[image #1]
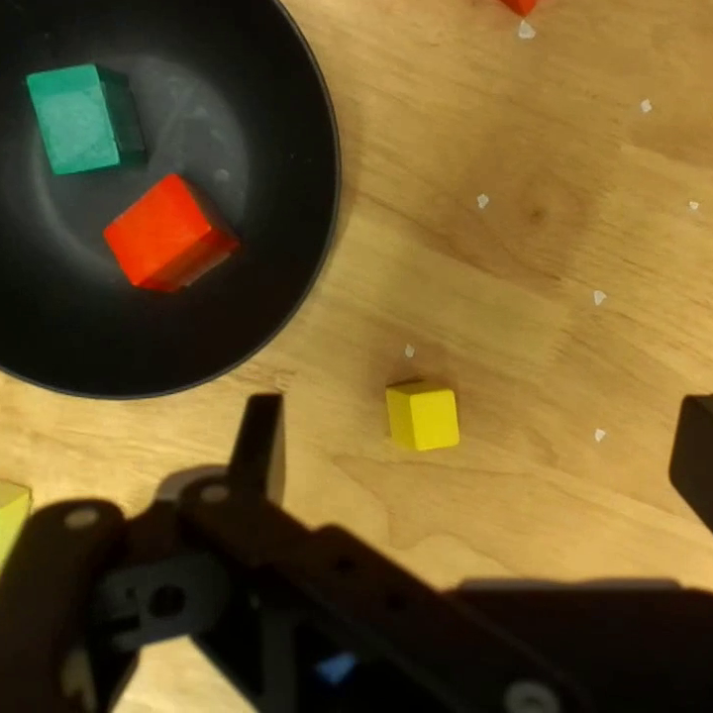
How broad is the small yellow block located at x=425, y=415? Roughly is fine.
34 millimeters
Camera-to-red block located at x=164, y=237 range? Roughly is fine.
287 millimeters
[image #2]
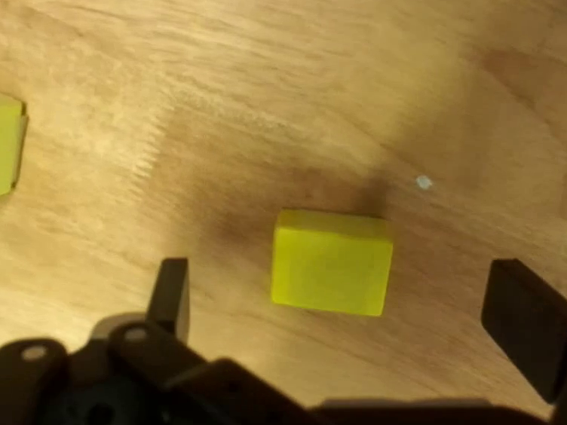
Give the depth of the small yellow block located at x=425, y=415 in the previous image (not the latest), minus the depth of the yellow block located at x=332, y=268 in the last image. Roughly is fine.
159 millimeters
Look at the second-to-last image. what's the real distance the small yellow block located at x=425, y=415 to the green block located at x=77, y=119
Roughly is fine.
189 millimeters
